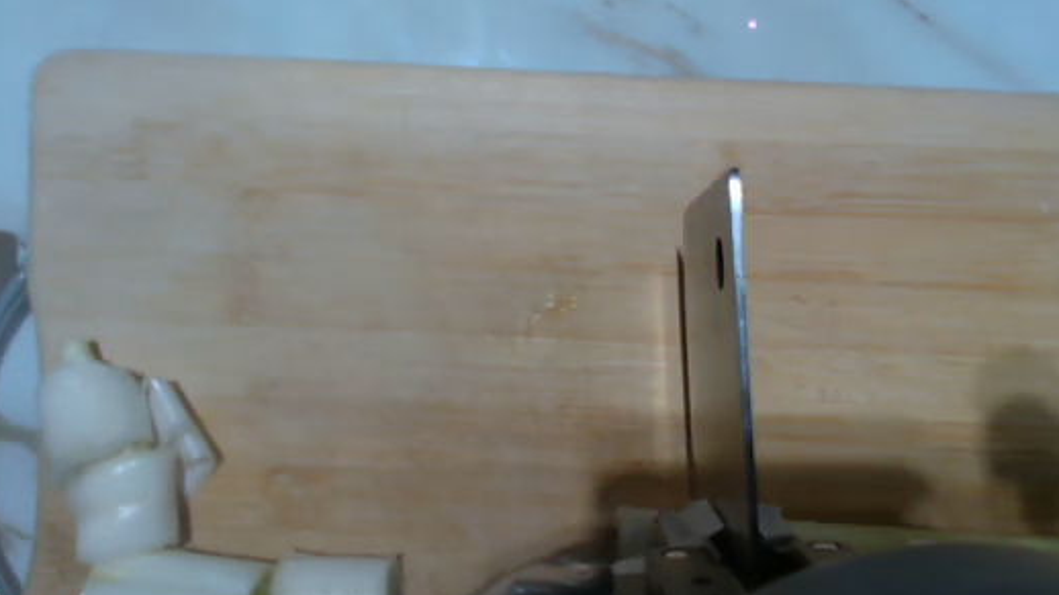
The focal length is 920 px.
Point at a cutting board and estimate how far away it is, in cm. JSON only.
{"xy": [360, 244], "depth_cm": 27.1}
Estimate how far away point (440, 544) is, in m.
0.273
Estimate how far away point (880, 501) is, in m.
0.274
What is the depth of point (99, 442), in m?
0.254
